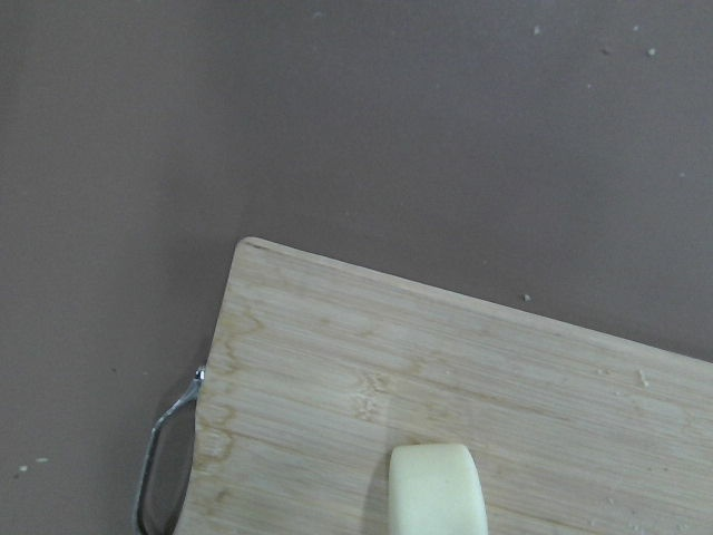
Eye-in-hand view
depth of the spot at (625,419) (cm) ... 22
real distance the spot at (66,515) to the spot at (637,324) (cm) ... 29
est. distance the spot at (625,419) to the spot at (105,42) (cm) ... 28
